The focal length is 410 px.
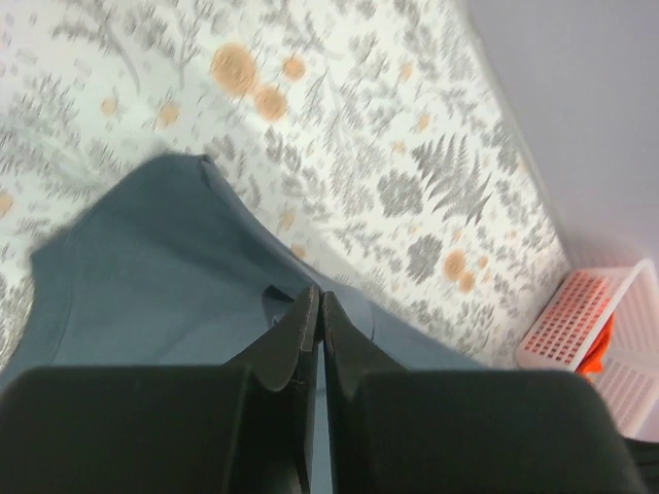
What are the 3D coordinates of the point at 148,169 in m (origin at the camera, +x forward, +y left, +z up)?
(0.314, 0.135, 0.064)

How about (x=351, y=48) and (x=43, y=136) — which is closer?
(x=43, y=136)

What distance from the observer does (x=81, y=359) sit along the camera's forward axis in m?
0.322

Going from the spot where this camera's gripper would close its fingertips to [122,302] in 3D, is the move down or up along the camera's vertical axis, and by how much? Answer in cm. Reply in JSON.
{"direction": "down", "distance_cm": 2.4}

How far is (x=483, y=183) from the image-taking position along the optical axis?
0.524 m

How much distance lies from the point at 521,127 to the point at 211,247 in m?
0.443

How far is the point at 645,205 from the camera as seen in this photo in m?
0.522

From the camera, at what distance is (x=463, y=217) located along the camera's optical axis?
51.9cm

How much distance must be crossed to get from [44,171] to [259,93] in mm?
177

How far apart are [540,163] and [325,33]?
1.260 ft

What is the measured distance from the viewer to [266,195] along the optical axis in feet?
1.221

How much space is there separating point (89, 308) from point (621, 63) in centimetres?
54.5

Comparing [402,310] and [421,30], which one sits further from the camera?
[402,310]

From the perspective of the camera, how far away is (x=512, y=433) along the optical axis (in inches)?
1.18

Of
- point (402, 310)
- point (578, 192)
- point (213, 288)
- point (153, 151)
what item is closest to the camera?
point (153, 151)

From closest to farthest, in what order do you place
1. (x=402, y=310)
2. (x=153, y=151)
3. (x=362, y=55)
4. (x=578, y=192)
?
(x=153, y=151)
(x=362, y=55)
(x=402, y=310)
(x=578, y=192)

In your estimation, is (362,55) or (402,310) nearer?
(362,55)

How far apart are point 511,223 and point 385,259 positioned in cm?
23.0

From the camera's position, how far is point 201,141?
0.333m

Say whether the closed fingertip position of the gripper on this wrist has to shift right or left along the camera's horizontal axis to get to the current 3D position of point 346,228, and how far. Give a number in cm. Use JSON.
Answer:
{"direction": "right", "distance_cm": 2.8}

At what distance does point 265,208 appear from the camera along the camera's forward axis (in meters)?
0.375

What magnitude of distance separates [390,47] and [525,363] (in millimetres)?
510

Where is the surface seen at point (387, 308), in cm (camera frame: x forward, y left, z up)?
(48.4, -7.9, -6.9)

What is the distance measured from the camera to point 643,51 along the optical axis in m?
0.381

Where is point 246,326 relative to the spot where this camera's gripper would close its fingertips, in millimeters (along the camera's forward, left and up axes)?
(235, 70, -54)

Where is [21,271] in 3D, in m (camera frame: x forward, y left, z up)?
(0.287, 0.216, -0.015)

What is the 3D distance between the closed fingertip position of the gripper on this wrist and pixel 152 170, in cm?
22.6
